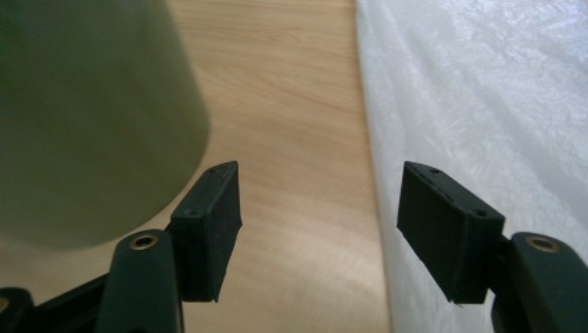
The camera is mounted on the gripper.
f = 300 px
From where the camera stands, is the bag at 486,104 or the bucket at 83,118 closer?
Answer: The bucket sits closer.
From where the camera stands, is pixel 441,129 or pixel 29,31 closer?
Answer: Pixel 29,31 sits closer.
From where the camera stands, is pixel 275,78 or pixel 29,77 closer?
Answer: Pixel 29,77 sits closer.
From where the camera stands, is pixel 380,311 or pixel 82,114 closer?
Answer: Pixel 82,114 sits closer.
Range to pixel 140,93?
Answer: The depth is 5.8 inches.
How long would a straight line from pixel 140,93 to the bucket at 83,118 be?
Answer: Roughly 1.1 inches in a straight line.
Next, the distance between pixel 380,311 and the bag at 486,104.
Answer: I'd say 6.3 inches.
